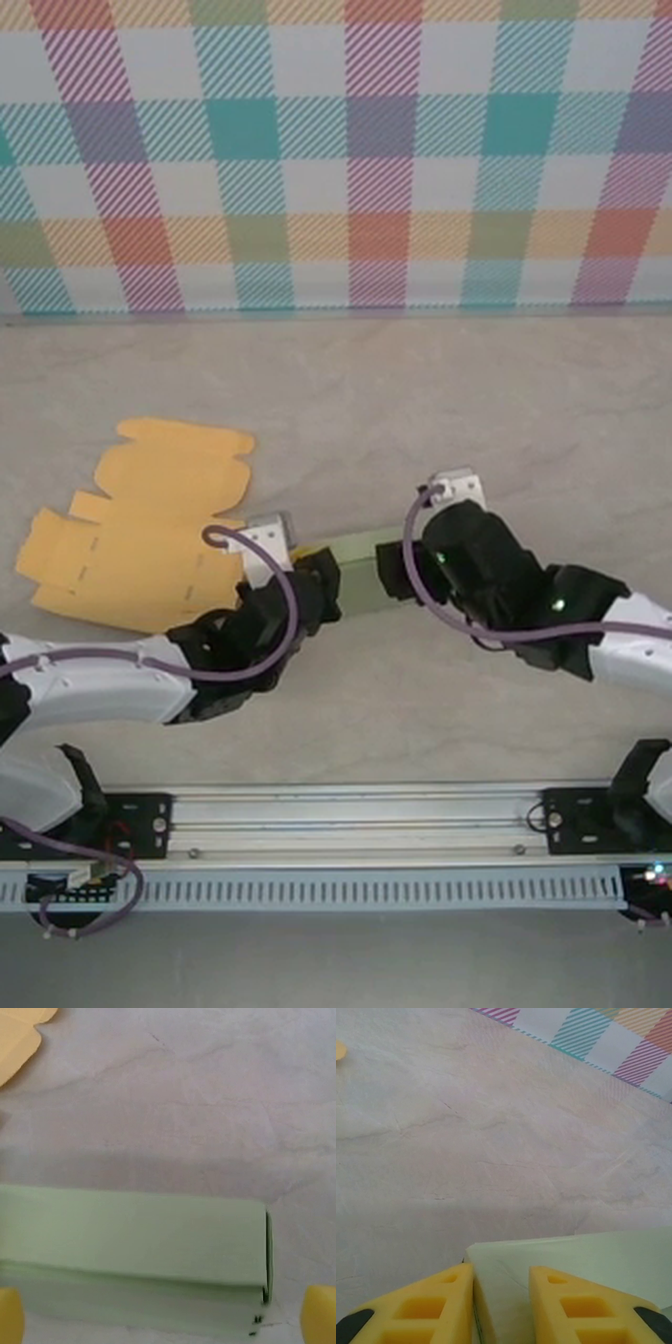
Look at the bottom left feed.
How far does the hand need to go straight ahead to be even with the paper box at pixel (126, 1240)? 6.1 cm
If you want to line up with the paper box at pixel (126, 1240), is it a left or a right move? left
